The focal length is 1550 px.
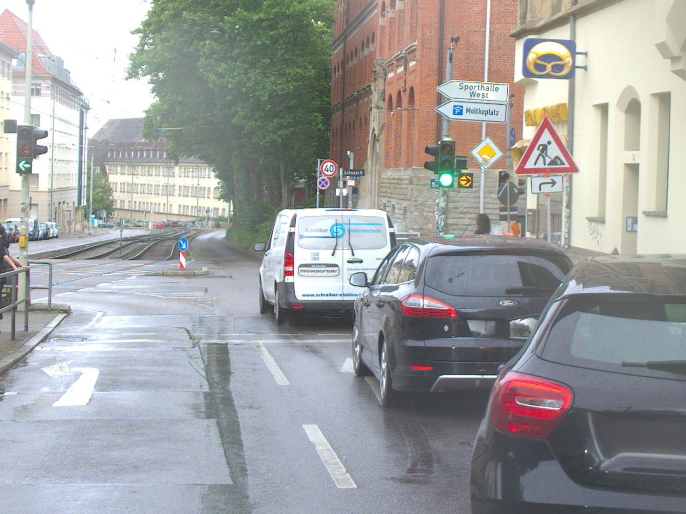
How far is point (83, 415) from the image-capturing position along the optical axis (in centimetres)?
1275

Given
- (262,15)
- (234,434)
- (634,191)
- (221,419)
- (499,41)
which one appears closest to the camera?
(234,434)

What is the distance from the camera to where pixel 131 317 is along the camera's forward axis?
85.6 feet

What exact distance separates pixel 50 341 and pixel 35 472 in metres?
10.9

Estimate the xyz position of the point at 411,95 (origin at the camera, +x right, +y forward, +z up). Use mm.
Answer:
(2645, 59773, 6170)

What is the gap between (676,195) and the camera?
22.9m

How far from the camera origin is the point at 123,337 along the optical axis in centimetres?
2196

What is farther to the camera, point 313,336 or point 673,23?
point 313,336

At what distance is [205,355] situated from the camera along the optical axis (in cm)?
1900

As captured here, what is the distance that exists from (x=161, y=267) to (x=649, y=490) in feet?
132

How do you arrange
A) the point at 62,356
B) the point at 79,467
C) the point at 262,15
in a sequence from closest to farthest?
1. the point at 79,467
2. the point at 62,356
3. the point at 262,15

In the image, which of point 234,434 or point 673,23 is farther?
point 673,23

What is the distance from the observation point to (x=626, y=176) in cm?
2488

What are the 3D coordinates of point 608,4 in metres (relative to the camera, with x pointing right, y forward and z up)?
(4.38, 25.71, 4.13)

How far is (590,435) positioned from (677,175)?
17831mm

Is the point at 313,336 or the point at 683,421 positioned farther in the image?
the point at 313,336

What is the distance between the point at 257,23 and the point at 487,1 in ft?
80.8

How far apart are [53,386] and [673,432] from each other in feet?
33.9

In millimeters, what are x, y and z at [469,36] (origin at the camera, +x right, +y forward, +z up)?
(4315, 53082, 7491)

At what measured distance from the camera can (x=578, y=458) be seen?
5.65m

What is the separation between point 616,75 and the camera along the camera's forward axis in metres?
25.7

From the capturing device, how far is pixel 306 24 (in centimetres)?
7531

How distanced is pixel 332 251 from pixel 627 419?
17949 millimetres
